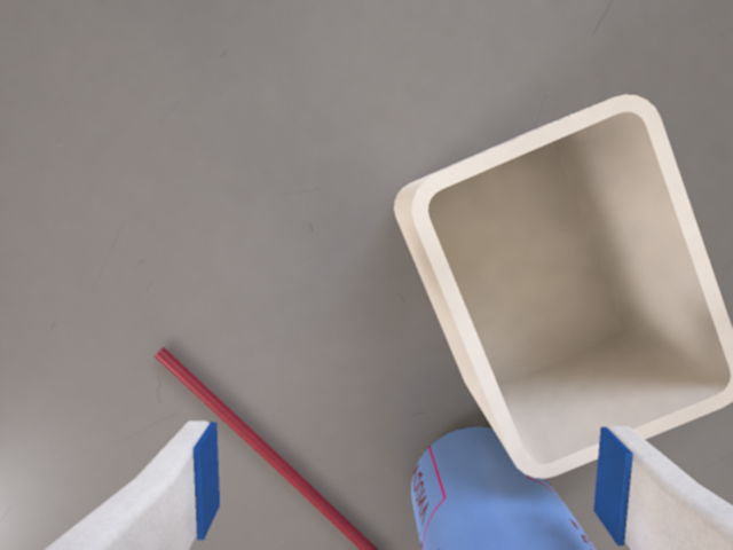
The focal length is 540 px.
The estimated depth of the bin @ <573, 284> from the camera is 215 mm.
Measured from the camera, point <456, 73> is 206 mm away.
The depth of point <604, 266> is 211 mm.
